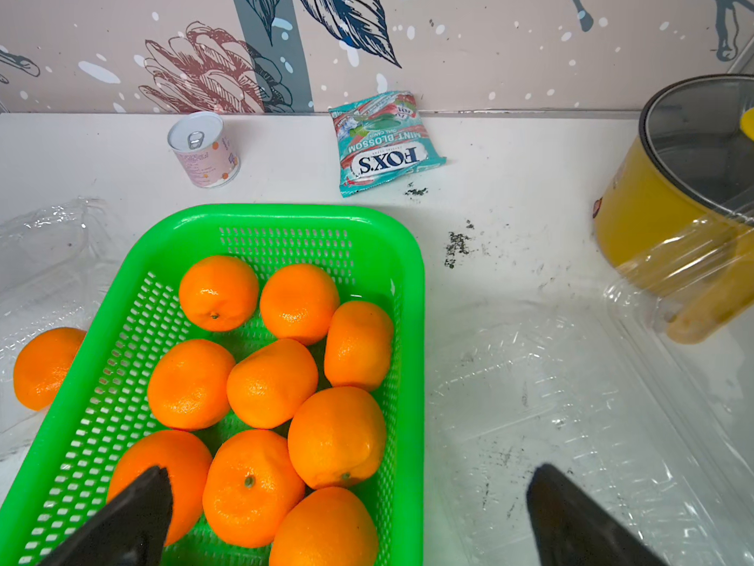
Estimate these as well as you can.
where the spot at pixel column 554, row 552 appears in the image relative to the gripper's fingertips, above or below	below
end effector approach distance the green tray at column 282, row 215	26.6 centimetres
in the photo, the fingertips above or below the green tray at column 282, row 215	below
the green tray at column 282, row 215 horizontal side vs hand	left
